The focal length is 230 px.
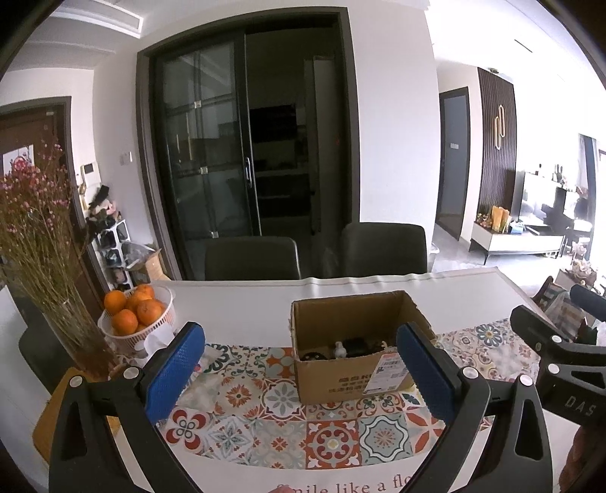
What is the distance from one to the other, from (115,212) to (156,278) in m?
0.69

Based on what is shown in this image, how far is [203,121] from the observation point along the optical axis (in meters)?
1.36

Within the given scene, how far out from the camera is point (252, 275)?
845 millimetres

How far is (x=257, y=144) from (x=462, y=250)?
10.045 ft

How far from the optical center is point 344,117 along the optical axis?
1350 mm

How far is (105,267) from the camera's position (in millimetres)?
1535

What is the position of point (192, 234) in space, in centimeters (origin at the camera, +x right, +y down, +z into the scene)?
(-88.7, -19.1, 177.5)

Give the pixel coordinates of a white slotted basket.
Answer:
(152, 330)

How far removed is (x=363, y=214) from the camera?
5.066 feet

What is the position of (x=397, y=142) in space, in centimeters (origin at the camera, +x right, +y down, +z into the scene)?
(63.5, -76.2, 130.2)

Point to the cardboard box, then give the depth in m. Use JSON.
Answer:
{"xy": [335, 383], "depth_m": 0.349}

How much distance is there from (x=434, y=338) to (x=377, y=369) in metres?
0.11

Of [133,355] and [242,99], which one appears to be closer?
[133,355]

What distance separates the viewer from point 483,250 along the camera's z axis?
7.297ft

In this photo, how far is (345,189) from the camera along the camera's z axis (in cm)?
161.1

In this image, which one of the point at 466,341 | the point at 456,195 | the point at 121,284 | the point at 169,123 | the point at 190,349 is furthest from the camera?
the point at 456,195

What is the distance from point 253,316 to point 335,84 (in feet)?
5.25

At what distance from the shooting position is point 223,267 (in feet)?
2.80

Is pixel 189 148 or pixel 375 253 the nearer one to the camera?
pixel 375 253
